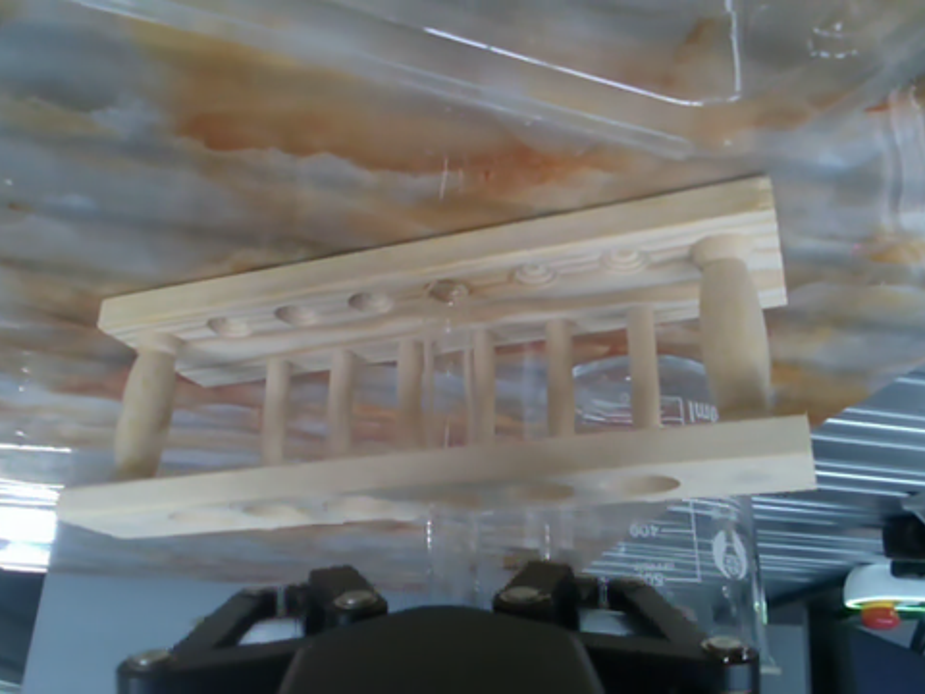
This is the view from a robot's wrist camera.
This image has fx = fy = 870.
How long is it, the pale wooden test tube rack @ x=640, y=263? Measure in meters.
It comes to about 0.217 m.
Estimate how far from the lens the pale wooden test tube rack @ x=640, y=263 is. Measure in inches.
The pale wooden test tube rack @ x=640, y=263 sits about 10.5 in away.
